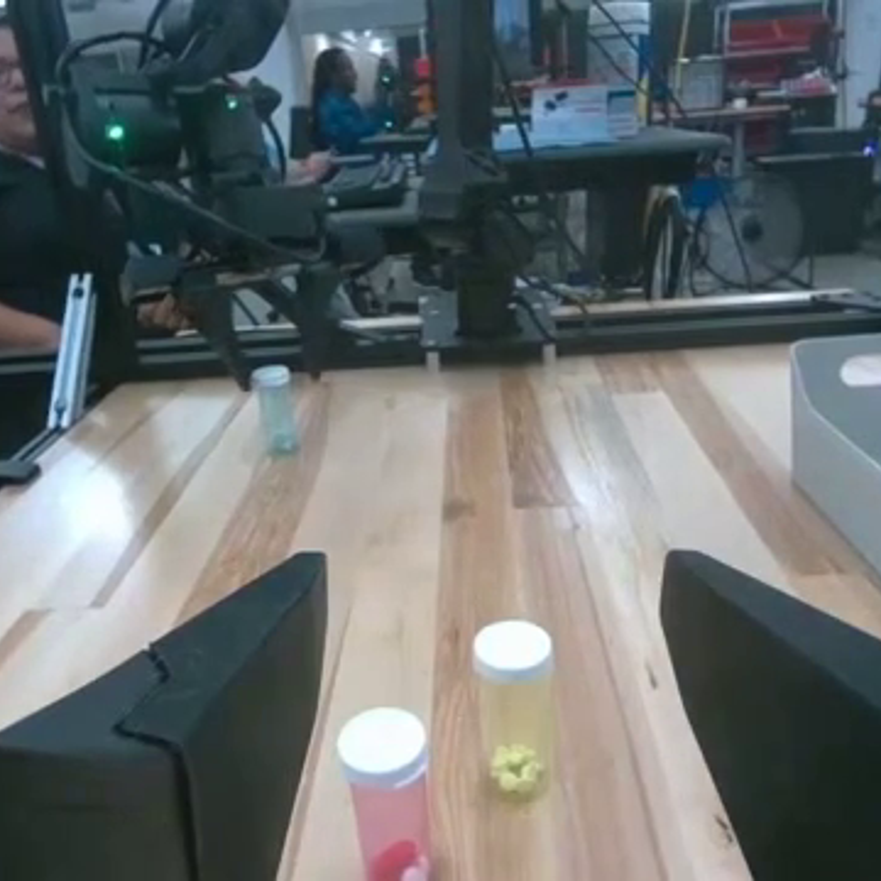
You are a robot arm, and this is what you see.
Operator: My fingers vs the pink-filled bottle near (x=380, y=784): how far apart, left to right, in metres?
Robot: Left 0.022 metres.
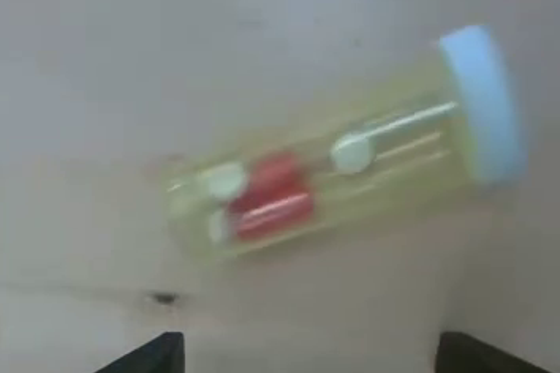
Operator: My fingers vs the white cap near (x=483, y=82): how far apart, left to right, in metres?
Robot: Right 0.033 metres.
